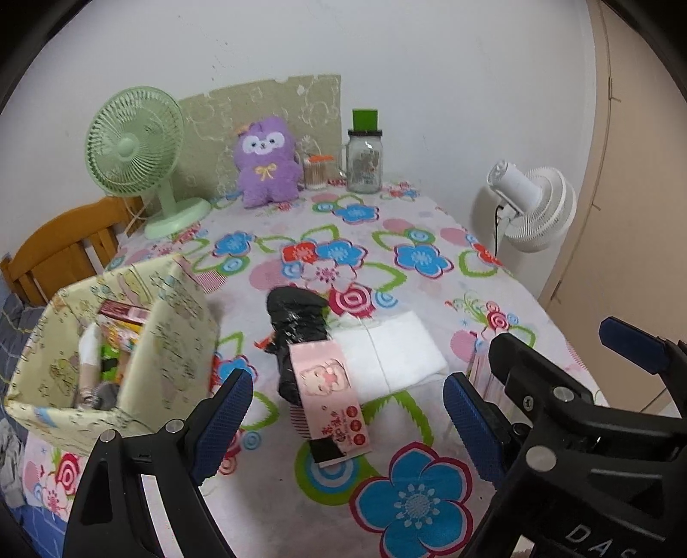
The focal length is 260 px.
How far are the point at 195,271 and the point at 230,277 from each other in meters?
0.070

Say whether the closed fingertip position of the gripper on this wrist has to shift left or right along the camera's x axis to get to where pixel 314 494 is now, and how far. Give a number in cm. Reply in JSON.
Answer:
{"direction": "left", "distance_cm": 2.1}

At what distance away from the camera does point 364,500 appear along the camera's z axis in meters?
0.139

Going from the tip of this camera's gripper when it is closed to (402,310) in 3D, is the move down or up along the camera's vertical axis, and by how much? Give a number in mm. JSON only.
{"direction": "up", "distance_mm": 23}

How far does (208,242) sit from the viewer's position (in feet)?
1.324

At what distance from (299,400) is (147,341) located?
116mm

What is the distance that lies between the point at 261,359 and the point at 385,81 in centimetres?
67.0

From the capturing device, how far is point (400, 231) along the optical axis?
0.402 metres

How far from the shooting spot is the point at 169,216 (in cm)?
46.7

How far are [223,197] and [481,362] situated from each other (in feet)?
2.121

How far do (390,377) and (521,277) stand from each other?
120.9 cm

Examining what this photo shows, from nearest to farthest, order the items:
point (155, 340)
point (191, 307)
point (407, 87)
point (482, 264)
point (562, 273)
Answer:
1. point (155, 340)
2. point (191, 307)
3. point (482, 264)
4. point (407, 87)
5. point (562, 273)

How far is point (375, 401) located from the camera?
0.198 m

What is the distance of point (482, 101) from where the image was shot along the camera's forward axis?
52.9 cm

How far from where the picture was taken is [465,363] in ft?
0.719

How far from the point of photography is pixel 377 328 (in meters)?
0.223

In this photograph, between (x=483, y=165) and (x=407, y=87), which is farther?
(x=483, y=165)

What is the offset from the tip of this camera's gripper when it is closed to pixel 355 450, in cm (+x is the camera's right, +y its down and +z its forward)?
(0.7, 7.1, 3.5)

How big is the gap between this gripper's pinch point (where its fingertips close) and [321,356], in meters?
0.069

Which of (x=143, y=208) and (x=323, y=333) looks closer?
(x=323, y=333)

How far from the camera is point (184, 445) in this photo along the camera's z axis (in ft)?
0.204

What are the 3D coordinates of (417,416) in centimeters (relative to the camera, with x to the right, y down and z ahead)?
(5.5, 9.1, 18.6)

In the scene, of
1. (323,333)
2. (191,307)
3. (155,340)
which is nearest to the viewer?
(155,340)

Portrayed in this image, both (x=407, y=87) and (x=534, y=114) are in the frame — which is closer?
(x=407, y=87)

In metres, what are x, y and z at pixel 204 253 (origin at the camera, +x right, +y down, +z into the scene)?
(-0.227, -0.074, 0.377)

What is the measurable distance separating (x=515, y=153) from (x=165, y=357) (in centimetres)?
101.1

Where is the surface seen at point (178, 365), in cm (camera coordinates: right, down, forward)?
(-11.6, 4.5, 15.3)
